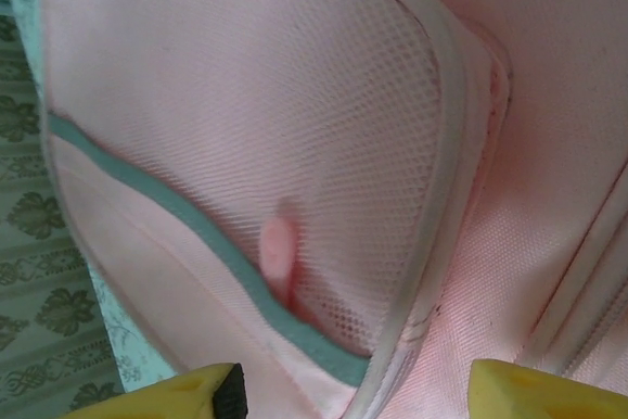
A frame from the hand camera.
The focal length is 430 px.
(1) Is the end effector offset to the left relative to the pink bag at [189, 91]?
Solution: No.
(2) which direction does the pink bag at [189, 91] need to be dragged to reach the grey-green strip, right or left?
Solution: Right.
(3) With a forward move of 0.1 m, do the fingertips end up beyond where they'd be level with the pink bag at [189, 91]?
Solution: Yes.
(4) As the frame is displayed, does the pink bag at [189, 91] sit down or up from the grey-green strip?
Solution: Up.
